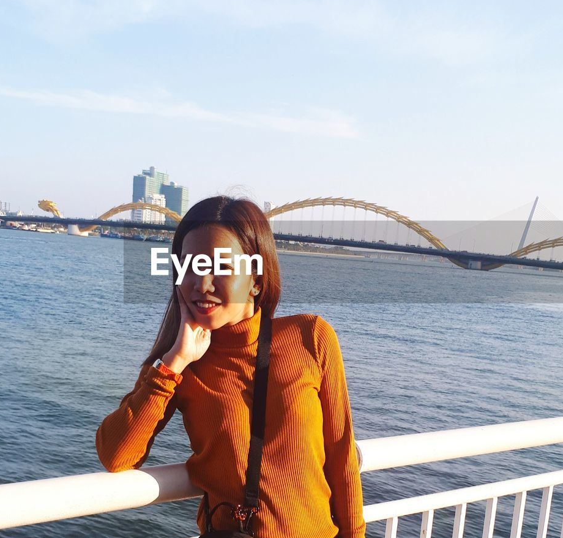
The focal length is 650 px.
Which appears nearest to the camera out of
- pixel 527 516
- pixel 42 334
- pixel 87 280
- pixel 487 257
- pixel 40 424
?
pixel 527 516

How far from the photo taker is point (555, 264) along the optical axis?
57.8 m

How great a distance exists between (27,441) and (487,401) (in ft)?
38.4

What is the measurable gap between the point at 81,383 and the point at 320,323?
1627cm

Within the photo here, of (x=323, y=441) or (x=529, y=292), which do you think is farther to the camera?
(x=529, y=292)

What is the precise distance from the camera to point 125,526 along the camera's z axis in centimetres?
880

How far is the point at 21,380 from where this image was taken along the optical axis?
54.0ft

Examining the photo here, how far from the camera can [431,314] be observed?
39.8 meters

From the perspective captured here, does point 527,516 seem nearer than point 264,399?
No

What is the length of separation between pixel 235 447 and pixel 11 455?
1108 cm

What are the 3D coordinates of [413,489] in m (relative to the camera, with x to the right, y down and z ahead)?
(2.12, 3.54, 10.59)

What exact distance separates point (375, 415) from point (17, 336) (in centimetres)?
1401

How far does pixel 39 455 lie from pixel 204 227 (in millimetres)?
10940

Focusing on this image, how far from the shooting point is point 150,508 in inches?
376

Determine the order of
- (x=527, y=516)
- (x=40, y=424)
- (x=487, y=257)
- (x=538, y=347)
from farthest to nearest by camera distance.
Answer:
1. (x=487, y=257)
2. (x=538, y=347)
3. (x=40, y=424)
4. (x=527, y=516)

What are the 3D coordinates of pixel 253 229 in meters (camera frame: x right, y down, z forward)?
(-0.07, -0.10, 1.61)

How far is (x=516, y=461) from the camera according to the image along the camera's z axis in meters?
12.2

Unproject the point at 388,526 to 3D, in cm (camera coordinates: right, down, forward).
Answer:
(29, 70, 180)

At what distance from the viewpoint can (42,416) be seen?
1355 centimetres

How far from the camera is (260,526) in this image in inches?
55.9

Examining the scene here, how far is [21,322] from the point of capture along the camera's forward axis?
2601 centimetres

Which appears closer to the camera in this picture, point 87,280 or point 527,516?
point 527,516

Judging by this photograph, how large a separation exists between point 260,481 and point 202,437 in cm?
17
